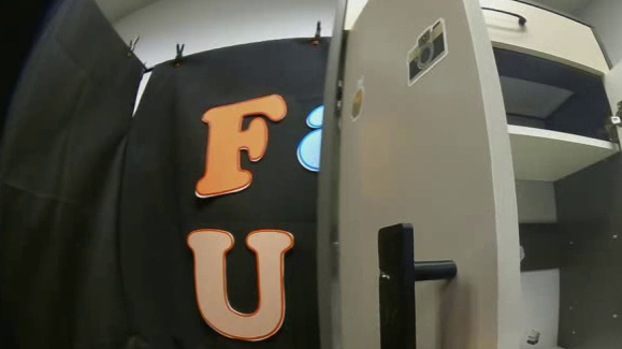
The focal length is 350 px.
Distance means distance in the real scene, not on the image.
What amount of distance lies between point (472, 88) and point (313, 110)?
0.83m

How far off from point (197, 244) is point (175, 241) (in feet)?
0.38

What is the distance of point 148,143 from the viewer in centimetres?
105.2

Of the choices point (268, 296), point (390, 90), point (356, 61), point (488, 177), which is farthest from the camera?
point (268, 296)

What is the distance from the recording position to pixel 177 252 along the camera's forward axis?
942 mm

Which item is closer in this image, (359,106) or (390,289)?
(390,289)

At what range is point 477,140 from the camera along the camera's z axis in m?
0.13

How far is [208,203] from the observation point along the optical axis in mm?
936

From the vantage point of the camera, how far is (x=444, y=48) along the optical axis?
0.529 feet

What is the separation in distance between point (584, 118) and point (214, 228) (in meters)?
0.92

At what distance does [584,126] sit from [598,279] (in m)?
0.33

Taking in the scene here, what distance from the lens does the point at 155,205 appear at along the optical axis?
990 mm

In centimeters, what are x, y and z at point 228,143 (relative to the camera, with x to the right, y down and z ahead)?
(-24.1, -10.6, 97.2)

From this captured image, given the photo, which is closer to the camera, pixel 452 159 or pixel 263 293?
pixel 452 159

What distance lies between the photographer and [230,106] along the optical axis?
1015mm

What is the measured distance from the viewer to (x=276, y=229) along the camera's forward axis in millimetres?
850

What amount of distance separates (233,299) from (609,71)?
100.6 centimetres

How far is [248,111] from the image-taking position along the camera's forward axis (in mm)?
992

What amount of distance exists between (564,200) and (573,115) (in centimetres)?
19.9

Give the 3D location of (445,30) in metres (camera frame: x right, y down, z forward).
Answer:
(0.066, -0.092, 0.162)

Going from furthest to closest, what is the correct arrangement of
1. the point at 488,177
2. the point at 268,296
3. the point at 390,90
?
the point at 268,296, the point at 390,90, the point at 488,177

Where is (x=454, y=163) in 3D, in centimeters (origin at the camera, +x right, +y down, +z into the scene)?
(6.3, -0.7, 14.2)

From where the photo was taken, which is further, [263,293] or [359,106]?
[263,293]
